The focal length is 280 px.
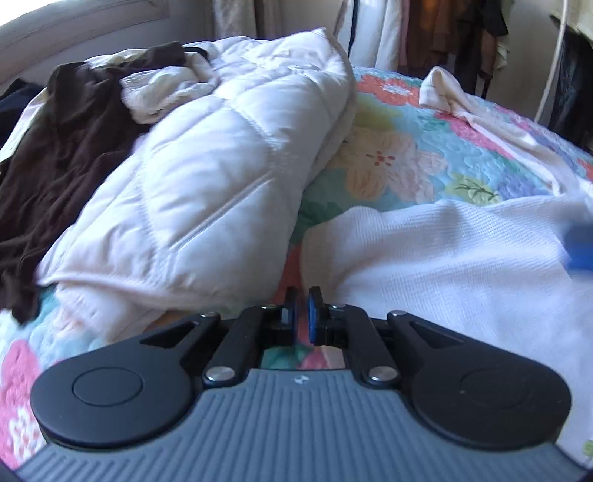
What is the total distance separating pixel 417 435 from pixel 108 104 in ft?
1.079

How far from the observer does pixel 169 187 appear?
144 millimetres

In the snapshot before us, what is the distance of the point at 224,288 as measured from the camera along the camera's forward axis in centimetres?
12.4

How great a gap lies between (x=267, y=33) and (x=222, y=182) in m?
1.110

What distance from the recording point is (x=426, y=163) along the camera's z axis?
0.939 feet

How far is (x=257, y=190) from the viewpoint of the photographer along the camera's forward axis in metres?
0.147

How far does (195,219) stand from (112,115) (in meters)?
0.194

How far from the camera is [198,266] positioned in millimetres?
123

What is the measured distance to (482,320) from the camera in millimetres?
145

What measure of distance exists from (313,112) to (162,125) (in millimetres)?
127

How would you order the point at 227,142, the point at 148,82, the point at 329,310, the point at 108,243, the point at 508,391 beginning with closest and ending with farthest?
the point at 508,391 → the point at 329,310 → the point at 108,243 → the point at 227,142 → the point at 148,82

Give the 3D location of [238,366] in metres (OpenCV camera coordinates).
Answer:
(-0.015, 0.034, 0.063)

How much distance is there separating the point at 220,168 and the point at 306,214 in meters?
0.094

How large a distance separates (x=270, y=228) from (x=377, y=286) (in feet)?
0.274

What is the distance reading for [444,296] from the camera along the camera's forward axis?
0.530 ft

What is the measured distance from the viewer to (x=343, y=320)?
0.318 feet

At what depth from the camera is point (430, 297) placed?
0.163m

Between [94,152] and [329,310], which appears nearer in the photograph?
[329,310]

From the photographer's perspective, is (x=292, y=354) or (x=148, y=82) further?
(x=148, y=82)

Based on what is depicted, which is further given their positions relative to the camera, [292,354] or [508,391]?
[292,354]

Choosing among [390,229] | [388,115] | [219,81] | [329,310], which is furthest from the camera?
[388,115]

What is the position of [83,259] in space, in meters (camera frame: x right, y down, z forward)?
(-0.131, 0.018, 0.129)

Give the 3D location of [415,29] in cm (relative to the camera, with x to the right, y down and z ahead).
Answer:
(37.7, -65.7, 66.9)
